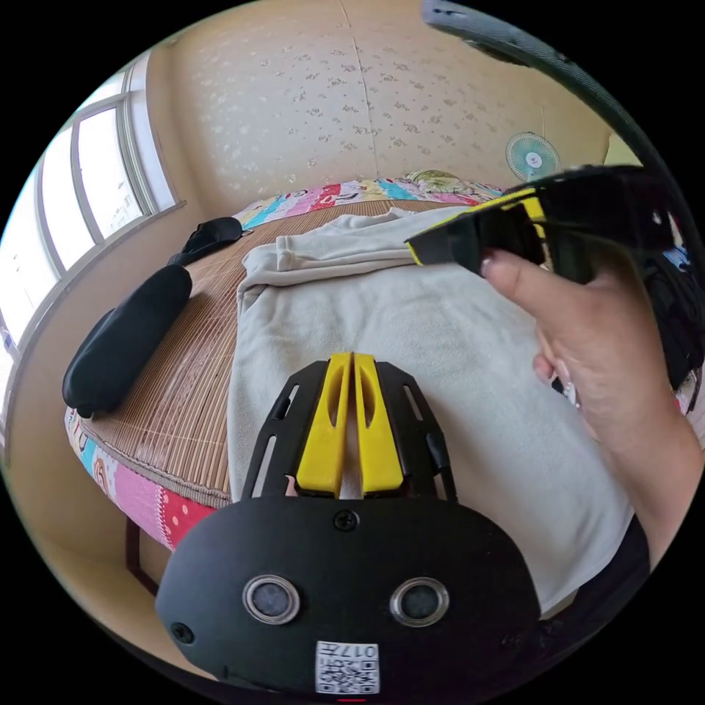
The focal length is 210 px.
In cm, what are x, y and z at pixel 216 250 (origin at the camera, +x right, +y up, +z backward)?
(-54.6, 43.3, -64.5)

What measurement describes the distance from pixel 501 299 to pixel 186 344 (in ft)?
1.622

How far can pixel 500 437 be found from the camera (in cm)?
13.2

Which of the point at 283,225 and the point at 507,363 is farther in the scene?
the point at 283,225

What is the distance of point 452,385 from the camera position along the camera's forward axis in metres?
0.168

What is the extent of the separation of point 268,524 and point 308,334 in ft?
0.678

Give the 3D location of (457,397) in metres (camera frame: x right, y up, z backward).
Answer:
(0.086, -0.032, -0.160)

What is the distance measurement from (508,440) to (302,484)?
0.508 feet

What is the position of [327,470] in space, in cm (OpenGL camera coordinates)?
(-0.9, -3.8, -6.5)

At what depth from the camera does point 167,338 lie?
31.8 centimetres

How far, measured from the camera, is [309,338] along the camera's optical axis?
0.229 m

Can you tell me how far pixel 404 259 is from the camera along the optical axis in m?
0.299

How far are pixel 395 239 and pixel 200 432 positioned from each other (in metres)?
0.388

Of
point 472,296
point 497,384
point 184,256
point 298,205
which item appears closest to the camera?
point 497,384

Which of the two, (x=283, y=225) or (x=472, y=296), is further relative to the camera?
(x=283, y=225)

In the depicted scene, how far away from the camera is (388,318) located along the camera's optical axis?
233 mm

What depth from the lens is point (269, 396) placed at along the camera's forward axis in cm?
18.0

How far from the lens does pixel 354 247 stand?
12.04 inches

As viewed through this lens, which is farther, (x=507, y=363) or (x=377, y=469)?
(x=507, y=363)

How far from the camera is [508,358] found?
6.84 inches

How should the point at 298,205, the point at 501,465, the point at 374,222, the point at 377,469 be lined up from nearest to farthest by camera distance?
the point at 377,469 < the point at 501,465 < the point at 374,222 < the point at 298,205

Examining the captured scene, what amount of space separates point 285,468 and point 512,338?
23.9cm

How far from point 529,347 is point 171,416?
430 mm
